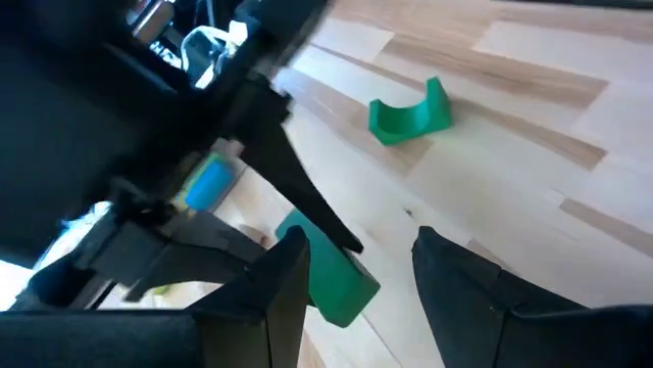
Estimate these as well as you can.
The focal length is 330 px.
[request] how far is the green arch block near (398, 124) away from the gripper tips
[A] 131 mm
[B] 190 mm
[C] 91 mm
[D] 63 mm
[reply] B
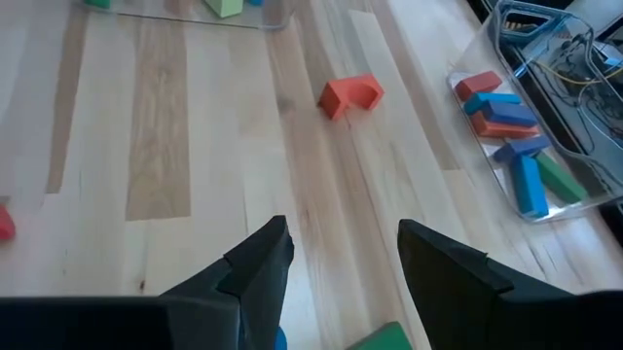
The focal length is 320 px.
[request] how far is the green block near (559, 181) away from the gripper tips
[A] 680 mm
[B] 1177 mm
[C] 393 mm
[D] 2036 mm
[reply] C
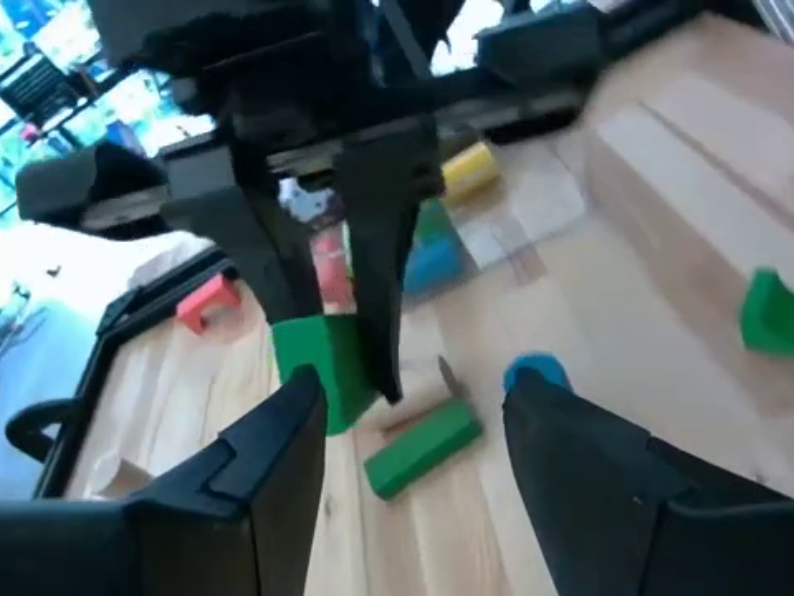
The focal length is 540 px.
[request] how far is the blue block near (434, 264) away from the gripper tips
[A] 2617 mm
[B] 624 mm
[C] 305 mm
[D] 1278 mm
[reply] C
